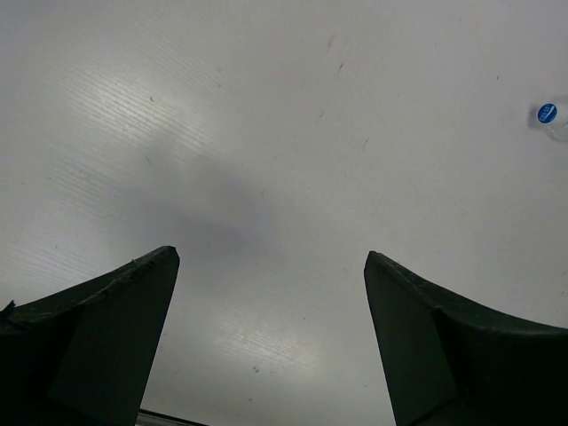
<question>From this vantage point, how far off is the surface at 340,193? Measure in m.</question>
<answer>~0.403 meters</answer>
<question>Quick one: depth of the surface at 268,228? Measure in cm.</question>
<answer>~38.3 centimeters</answer>
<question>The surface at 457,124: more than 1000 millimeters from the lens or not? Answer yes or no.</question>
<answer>no</answer>
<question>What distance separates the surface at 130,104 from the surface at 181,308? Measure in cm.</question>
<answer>~21.0 centimeters</answer>
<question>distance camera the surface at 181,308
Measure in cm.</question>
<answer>~37.0 centimeters</answer>
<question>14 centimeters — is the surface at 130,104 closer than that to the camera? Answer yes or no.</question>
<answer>no</answer>
